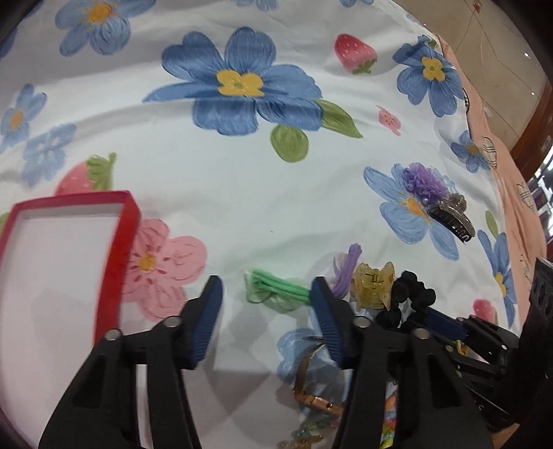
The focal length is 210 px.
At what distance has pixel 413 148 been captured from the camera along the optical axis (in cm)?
34.7

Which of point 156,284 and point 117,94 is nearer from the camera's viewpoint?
point 156,284

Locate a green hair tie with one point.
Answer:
[277,290]

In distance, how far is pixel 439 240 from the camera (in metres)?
0.197

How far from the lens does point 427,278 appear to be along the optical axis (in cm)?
17.2

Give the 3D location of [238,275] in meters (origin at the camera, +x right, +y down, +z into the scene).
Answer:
(-0.020, 0.034, 0.149)

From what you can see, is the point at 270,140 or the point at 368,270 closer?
the point at 368,270

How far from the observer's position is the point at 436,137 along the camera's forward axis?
38.3 centimetres

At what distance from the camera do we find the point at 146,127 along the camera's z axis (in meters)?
0.205

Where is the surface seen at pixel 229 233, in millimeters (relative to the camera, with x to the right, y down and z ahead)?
(-29, 5, 165)

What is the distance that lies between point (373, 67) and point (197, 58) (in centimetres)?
38.5

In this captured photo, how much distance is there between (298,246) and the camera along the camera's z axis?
169 mm

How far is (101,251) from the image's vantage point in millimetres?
137

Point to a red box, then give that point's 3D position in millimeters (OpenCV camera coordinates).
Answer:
(127, 221), at (-104, -4, 136)

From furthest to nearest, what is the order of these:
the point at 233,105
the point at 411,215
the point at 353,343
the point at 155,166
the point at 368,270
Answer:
the point at 233,105 → the point at 411,215 → the point at 155,166 → the point at 368,270 → the point at 353,343

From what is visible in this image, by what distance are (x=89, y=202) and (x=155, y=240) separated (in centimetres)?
8.1

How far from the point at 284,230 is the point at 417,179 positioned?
22.4cm

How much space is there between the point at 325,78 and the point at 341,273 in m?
0.385

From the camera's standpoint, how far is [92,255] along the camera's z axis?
0.441ft
